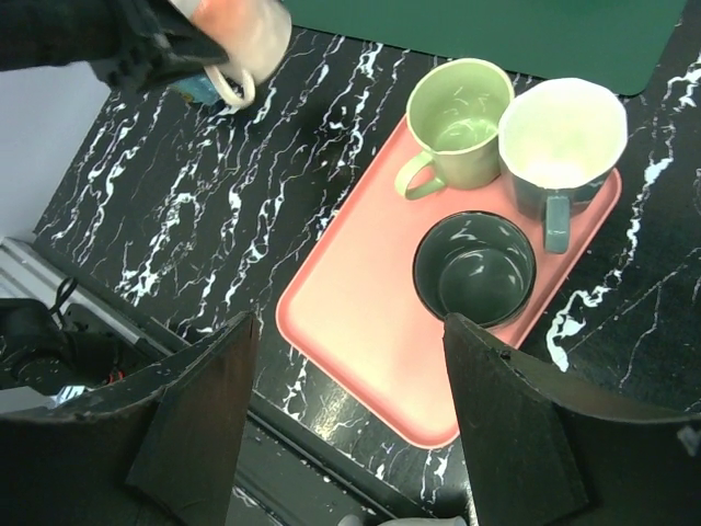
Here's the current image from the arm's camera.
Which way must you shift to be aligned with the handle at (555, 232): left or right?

right

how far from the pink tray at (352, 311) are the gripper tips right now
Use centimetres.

28.6 centimeters

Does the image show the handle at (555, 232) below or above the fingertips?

above

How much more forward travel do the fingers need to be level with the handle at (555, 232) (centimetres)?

12.3 centimeters

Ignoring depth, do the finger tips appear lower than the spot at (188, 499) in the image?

no

